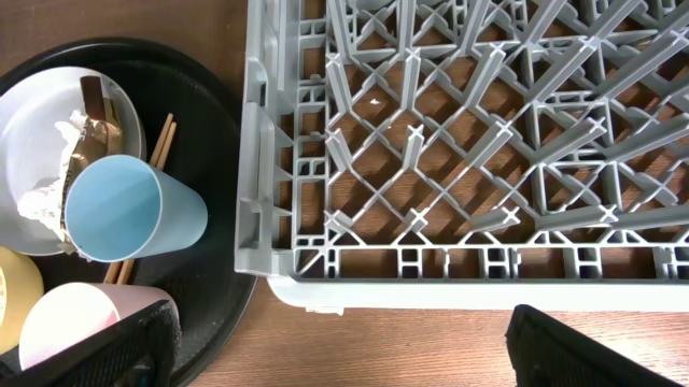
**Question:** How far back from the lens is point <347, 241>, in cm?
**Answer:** approx. 29.4 cm

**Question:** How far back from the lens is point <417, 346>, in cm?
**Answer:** approx. 28.5 cm

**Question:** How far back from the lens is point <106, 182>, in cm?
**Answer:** approx. 26.7 cm

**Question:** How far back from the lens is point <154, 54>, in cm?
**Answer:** approx. 35.1 cm

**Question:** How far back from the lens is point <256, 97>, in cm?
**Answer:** approx. 24.0 cm

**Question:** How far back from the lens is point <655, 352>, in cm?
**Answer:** approx. 26.2 cm

